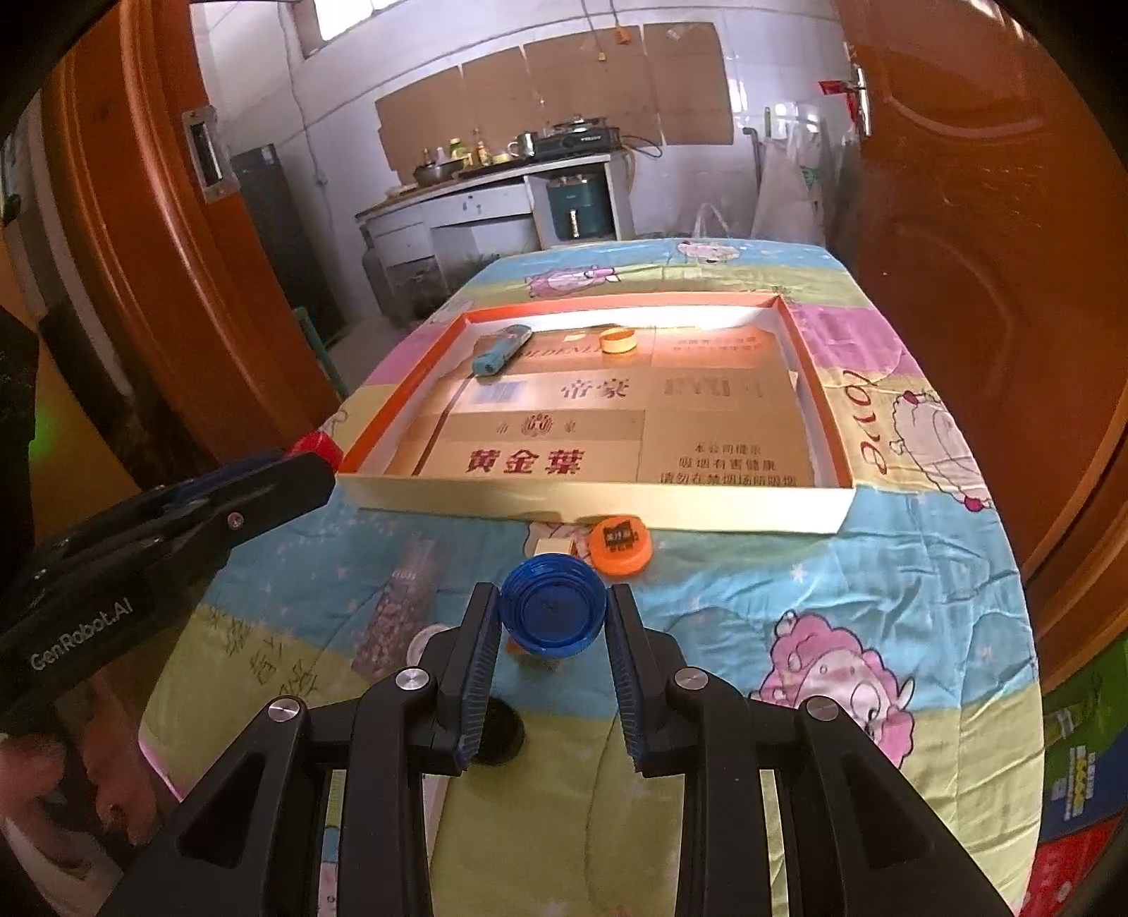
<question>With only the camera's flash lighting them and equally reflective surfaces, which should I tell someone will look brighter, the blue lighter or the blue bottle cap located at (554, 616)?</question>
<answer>the blue bottle cap</answer>
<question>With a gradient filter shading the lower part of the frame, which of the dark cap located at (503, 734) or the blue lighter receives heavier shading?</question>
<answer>the dark cap</answer>
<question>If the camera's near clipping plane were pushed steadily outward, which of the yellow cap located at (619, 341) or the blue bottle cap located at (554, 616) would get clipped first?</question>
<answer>the blue bottle cap</answer>
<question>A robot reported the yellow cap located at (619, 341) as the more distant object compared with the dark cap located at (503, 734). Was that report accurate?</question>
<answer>yes</answer>
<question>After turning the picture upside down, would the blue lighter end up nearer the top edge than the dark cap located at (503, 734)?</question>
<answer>no</answer>
